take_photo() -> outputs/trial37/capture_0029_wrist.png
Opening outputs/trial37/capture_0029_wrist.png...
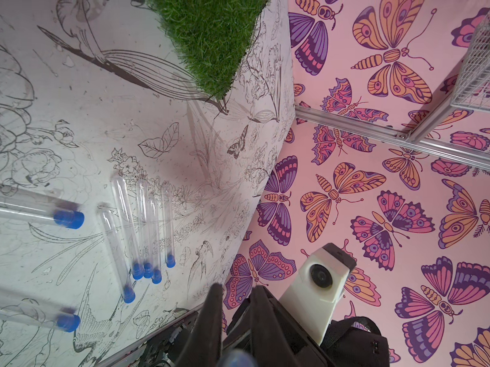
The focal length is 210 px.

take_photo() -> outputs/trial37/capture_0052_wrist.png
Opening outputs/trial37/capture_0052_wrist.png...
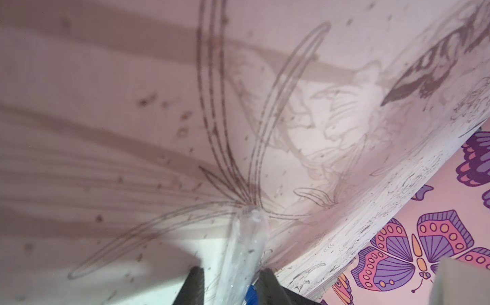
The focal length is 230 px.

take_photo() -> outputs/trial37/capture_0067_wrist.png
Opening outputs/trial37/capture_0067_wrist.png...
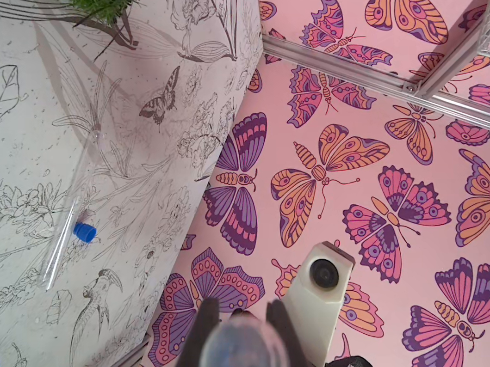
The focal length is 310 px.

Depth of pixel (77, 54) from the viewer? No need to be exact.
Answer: about 24 cm
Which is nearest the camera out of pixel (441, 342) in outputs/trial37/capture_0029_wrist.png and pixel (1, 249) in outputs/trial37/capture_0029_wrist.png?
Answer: pixel (1, 249) in outputs/trial37/capture_0029_wrist.png
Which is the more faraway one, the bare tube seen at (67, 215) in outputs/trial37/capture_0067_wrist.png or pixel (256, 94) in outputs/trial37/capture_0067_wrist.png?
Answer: pixel (256, 94) in outputs/trial37/capture_0067_wrist.png
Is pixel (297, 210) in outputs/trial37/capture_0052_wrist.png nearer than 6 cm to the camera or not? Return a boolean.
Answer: false
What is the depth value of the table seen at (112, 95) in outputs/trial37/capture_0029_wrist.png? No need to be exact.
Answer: about 19 cm
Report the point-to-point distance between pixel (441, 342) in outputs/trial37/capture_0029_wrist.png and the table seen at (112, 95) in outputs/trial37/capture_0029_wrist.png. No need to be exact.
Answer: about 92 cm
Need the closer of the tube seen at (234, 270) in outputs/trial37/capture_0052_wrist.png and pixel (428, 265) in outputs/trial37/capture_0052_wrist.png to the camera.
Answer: the tube seen at (234, 270) in outputs/trial37/capture_0052_wrist.png
